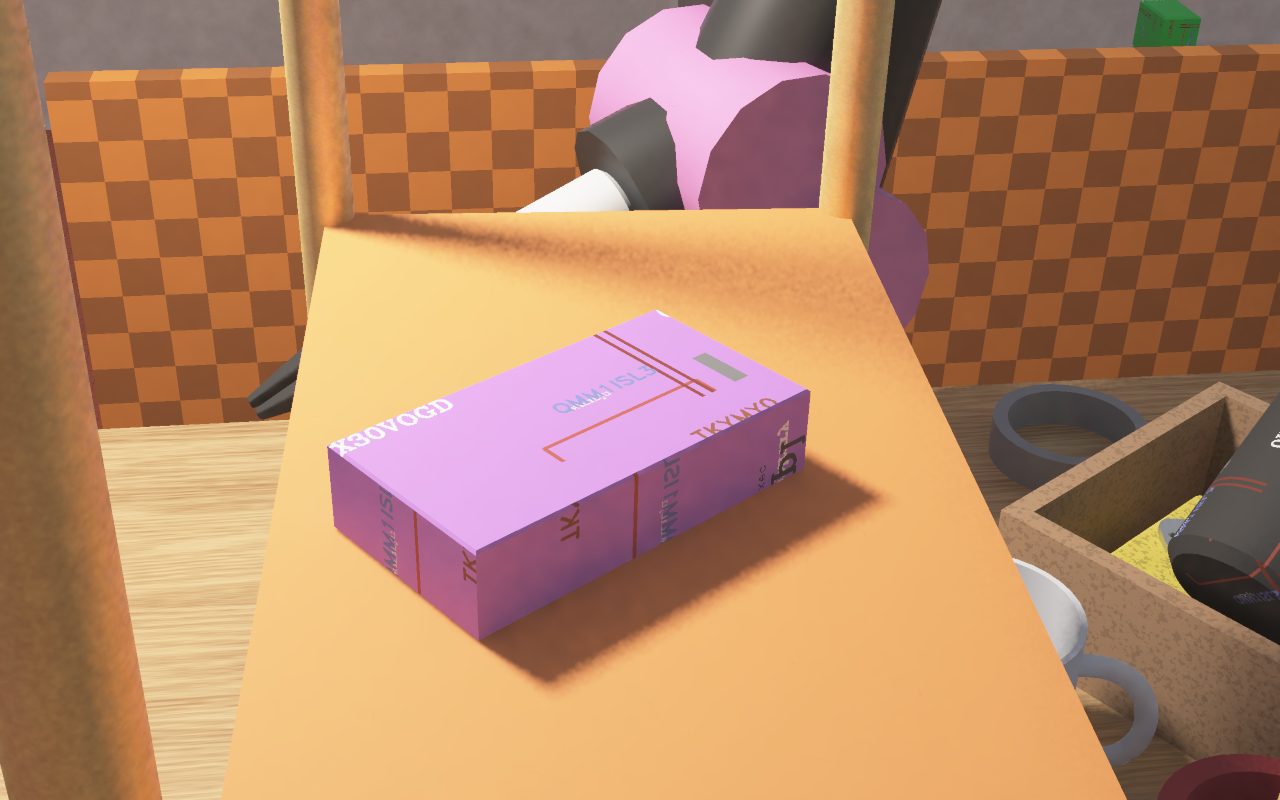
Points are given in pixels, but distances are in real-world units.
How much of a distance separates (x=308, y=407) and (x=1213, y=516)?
17.24 inches

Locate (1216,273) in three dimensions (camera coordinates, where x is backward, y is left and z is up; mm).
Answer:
(-1216, -432, 95)

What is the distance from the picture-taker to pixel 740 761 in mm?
362

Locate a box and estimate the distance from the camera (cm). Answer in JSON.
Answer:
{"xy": [565, 467], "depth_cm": 41.3}

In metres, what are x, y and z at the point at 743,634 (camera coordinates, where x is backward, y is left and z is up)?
(-0.400, -0.026, -0.058)

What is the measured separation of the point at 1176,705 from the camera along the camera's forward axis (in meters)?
0.76

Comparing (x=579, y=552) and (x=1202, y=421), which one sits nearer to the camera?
(x=579, y=552)

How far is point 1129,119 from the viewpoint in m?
1.14

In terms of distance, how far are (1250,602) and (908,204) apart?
1.587ft

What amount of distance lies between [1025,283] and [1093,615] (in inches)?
18.12

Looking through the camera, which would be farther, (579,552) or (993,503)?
(993,503)

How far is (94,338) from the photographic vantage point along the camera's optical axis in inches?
44.00

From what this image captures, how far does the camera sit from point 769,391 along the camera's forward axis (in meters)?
0.45

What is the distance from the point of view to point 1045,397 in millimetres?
1011

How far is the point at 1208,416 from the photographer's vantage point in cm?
90.4

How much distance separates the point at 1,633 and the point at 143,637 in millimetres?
644

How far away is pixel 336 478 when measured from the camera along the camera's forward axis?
0.42 meters

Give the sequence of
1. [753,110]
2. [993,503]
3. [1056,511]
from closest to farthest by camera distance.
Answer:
[753,110], [1056,511], [993,503]
